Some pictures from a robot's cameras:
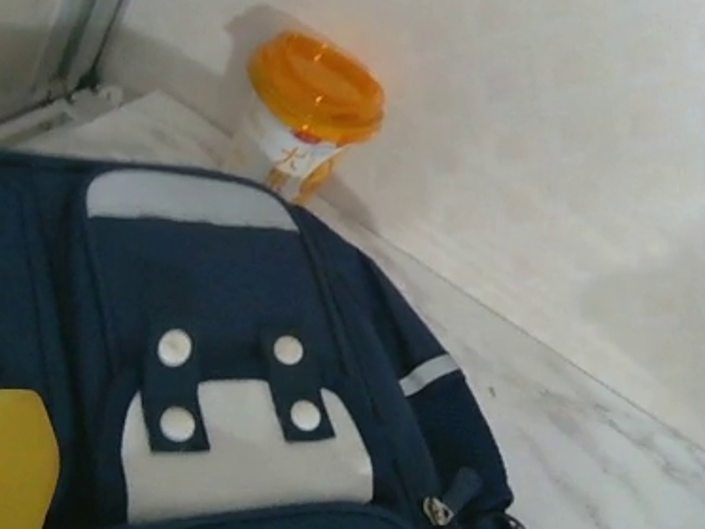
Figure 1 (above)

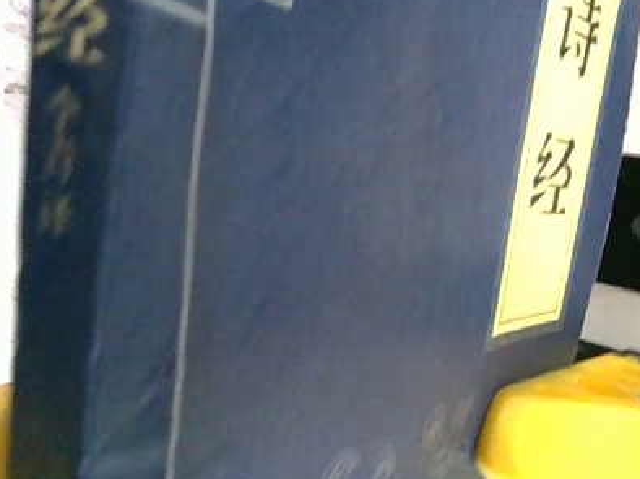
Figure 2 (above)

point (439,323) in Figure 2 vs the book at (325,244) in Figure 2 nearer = The book at (325,244) in Figure 2
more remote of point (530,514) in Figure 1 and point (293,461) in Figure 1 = Point (530,514) in Figure 1
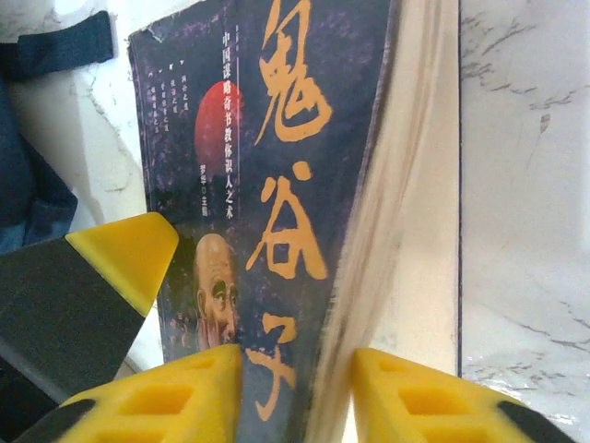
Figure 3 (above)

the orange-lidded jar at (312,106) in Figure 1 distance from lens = 18.2 inches
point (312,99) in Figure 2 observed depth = 2.5 inches
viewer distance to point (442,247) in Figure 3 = 5.1 inches
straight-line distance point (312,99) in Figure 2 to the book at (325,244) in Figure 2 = 0.6 inches
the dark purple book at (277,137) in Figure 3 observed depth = 4.7 inches
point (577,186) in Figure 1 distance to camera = 20.3 inches
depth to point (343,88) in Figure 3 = 4.3 inches
